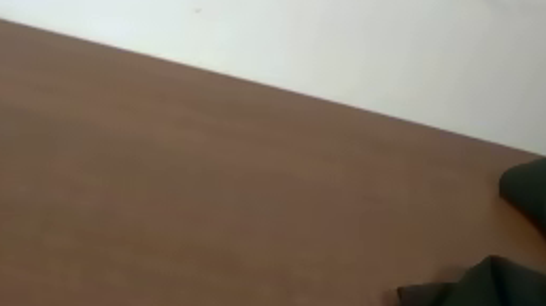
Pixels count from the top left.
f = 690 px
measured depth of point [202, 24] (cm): 62.5
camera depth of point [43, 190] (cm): 42.7
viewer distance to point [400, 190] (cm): 53.0
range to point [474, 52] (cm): 61.8
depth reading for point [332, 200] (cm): 49.1
